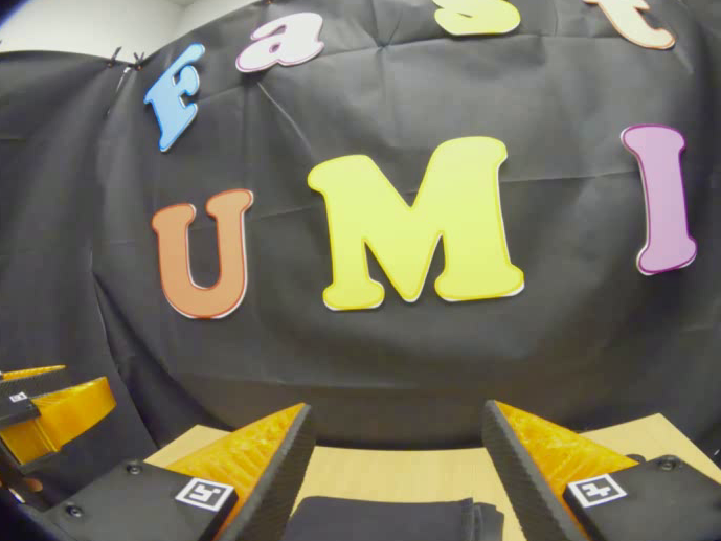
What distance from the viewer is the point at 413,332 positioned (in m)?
0.60

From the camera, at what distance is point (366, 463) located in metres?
0.60

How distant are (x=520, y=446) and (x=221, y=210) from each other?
2.468 ft

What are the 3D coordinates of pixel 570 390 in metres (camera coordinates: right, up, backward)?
(0.412, -0.275, -0.531)

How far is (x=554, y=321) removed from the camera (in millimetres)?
521

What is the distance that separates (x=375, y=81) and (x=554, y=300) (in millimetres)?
600

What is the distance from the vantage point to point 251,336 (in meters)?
0.71

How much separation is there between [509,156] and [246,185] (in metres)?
0.54

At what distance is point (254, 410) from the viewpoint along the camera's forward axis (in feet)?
2.39

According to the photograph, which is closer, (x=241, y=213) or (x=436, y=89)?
(x=436, y=89)

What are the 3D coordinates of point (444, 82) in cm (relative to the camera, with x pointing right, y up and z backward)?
(15.5, 42.5, -55.1)

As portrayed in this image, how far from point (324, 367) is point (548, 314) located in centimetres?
45.5

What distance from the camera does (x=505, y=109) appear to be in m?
0.52

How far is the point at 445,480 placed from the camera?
20.07 inches

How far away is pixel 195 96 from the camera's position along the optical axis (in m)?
0.71

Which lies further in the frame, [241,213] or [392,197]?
[241,213]

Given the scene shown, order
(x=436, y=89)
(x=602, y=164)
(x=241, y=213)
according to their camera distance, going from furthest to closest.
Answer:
(x=241, y=213) → (x=436, y=89) → (x=602, y=164)
